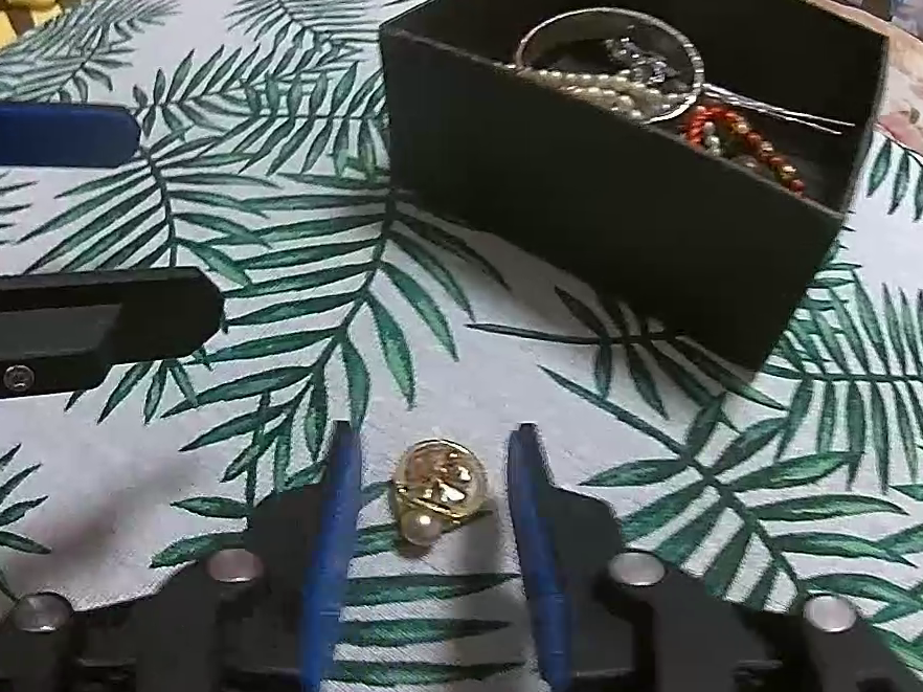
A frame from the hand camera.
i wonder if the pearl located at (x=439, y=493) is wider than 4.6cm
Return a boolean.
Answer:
false
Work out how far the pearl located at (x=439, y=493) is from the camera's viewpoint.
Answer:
0.136m
